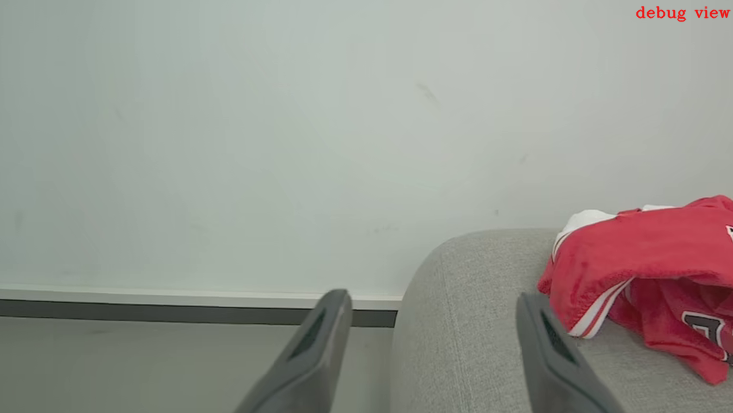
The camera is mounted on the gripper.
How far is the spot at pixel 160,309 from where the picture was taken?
Depth: 80.3 cm.
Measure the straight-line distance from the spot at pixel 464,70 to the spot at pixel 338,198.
They're about 27.2 cm apart.
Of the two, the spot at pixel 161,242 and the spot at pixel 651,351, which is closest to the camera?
The spot at pixel 651,351 is the nearer one.
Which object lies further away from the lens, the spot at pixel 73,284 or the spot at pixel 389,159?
The spot at pixel 73,284 is farther.
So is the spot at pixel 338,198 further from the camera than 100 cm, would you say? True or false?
false
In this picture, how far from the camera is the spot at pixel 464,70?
61.2 cm, roughly.
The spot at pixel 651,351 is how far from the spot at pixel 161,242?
I'd say 73.5 cm.
